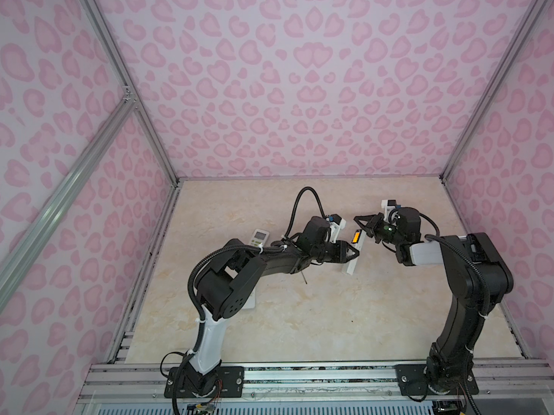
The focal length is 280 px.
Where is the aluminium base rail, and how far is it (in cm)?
(529, 379), 76.4 cm
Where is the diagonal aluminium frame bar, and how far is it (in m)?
(11, 265), 0.535 m
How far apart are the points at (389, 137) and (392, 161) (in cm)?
13.3
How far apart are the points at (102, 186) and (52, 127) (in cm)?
20.8
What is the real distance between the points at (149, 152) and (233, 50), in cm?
50.3
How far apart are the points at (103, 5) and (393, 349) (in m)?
1.24
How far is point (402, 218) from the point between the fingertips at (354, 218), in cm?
19.8
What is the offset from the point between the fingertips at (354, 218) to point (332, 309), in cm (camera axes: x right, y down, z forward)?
-9.0, 27.5, -10.8
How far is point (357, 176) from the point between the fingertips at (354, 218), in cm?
32.6
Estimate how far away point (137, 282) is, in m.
0.97
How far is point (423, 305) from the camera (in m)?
0.89
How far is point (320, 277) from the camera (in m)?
0.94
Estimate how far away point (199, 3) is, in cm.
78.0
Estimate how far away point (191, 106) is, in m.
1.00
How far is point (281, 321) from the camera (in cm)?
85.5
